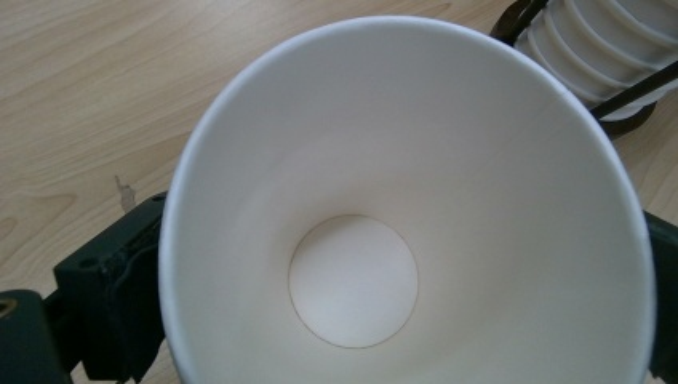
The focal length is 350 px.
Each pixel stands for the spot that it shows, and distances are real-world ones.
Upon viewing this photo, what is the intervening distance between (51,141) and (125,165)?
38 millimetres

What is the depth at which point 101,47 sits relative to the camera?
190 mm

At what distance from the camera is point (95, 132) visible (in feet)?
0.568

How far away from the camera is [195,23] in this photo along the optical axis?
0.202 metres

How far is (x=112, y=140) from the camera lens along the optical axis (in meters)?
0.173

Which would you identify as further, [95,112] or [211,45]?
[211,45]

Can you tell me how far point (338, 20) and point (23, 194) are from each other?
7.46 inches

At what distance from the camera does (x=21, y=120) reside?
0.171 meters

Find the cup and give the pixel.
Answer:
(352,160)

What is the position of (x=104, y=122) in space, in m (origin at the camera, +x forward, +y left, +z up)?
(0.175, 0.119, 0.036)

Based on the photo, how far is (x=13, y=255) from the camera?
0.150 m

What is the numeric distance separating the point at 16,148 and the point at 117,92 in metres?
0.052

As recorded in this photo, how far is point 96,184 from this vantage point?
0.540 ft

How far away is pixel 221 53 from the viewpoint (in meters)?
0.197

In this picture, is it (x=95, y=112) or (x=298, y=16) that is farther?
(x=298, y=16)

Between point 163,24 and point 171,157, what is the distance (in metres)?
0.085

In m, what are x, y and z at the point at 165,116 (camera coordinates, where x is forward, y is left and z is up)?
(0.180, 0.091, 0.040)

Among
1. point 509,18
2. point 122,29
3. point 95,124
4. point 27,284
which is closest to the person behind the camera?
point 27,284
